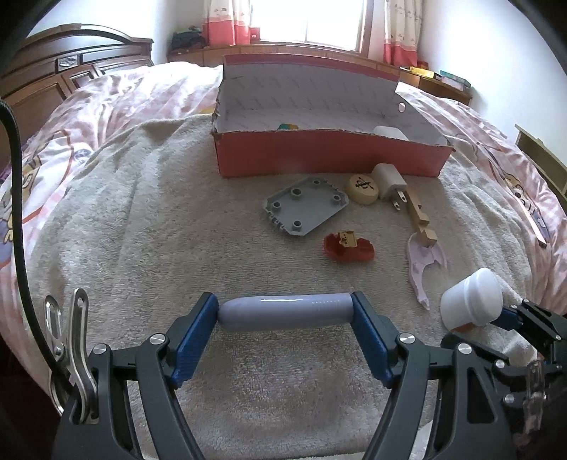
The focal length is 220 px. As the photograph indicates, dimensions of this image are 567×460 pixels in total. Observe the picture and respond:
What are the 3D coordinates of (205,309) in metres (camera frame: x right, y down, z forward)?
(-0.038, 0.035, 0.097)

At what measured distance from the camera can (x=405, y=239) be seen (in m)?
0.169

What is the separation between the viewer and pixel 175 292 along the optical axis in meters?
0.128

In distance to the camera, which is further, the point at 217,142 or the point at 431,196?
the point at 431,196

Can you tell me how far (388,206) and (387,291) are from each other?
0.288 ft

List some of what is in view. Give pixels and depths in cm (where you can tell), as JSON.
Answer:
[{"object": "wooden block", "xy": [419, 220], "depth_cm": 16.3}, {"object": "pink quilt", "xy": [106, 95]}, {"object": "pale lavender cylinder", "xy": [283, 312], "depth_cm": 10.0}, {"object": "red cardboard box", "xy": [329, 155], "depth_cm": 18.7}, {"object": "white charger", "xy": [389, 180], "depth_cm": 17.7}, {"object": "red toy", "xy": [349, 245], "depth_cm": 14.3}]

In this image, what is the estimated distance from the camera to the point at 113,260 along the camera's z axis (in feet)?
0.415

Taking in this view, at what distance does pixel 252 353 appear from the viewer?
11.3 cm

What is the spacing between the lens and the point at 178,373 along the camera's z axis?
2.41 inches

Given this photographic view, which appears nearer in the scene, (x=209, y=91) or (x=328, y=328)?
(x=328, y=328)

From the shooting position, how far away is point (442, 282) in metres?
0.147

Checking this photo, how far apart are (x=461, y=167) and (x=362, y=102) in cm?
20.3

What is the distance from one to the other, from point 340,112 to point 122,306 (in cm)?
37.1

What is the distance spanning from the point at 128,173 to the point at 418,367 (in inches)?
10.93

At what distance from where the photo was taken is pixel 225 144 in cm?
16.2

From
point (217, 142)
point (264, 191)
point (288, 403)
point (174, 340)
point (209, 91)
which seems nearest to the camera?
point (174, 340)

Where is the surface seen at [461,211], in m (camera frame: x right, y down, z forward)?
(0.217, -0.032, 0.200)

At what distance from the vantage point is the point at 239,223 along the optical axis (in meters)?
0.165
